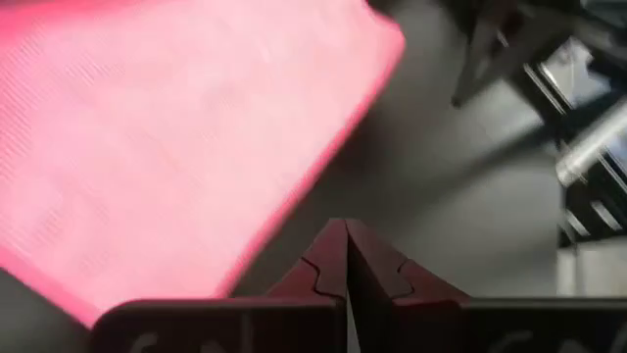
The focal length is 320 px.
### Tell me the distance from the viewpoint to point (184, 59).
18 centimeters

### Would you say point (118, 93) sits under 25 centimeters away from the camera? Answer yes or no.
yes

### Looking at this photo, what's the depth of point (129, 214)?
14 centimeters

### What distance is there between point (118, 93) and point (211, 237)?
9 centimeters

